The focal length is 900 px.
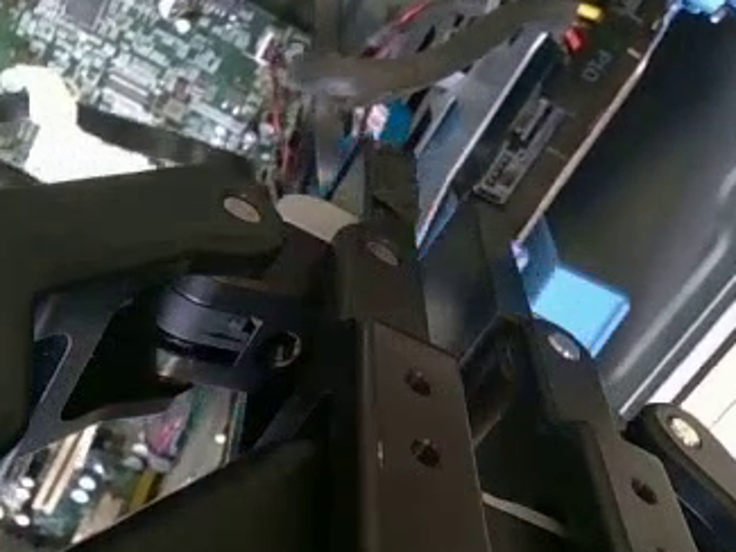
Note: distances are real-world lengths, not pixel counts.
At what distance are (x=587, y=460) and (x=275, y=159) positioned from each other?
236 millimetres

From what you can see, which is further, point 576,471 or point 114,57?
point 114,57

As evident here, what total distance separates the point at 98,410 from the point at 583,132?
0.14 m

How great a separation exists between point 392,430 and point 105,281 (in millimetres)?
32

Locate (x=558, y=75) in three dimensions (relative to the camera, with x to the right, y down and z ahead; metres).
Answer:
(0.040, -0.043, 0.189)

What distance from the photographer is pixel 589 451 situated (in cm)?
9.6

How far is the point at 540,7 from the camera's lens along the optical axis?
0.578 feet

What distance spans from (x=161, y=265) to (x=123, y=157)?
0.816 feet

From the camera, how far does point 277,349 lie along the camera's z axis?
0.366 ft

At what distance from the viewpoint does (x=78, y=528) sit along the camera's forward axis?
41.4 centimetres

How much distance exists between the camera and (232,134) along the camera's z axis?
0.34 meters

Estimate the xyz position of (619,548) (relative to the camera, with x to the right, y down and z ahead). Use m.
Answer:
(0.023, 0.025, 0.083)

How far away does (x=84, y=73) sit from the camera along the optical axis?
0.32 m

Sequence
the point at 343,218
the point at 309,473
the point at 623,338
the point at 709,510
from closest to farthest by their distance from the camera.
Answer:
the point at 309,473
the point at 709,510
the point at 343,218
the point at 623,338

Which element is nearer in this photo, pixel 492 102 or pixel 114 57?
pixel 492 102

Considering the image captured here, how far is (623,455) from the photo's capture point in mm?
97

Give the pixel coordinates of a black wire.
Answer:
[451, 53]

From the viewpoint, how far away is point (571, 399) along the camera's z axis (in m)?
0.11
